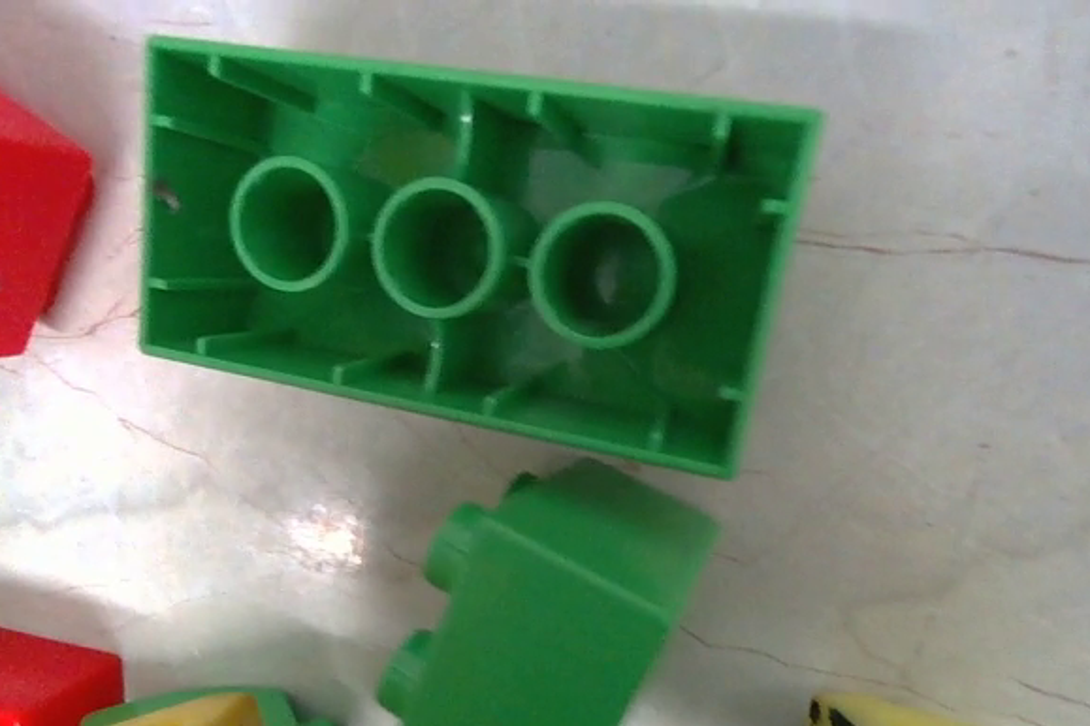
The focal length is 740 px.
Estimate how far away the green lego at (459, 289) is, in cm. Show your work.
Actual size: about 3.1 cm
Endpoints: (444, 417), (485, 73)
Size in pixels = sqrt((485 - 444)^2 + (417 - 73)^2) = 346 px
Depth = focal length * actual size / size in pixels = 740 * 3.1 / 346 = 6.6 cm
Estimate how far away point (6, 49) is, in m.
0.101
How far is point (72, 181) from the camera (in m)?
0.095
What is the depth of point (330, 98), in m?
0.081
